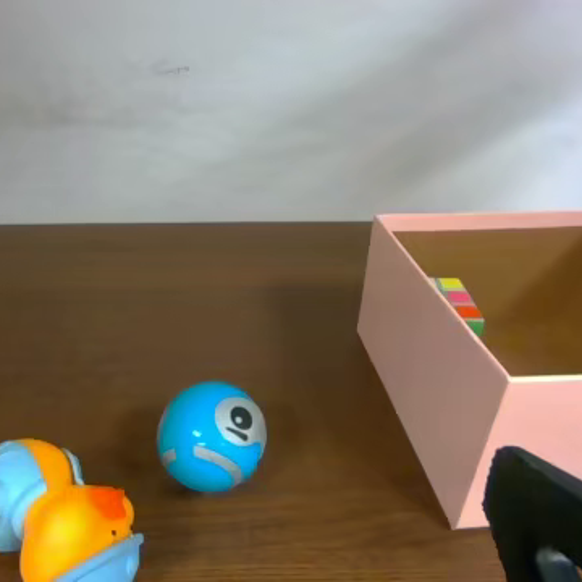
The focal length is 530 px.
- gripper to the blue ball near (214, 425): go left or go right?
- Pretty sure it's left.
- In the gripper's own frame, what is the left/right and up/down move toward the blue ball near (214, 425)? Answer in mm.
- Go 13 mm left and 102 mm down.
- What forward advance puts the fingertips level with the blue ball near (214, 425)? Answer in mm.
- It's 134 mm.
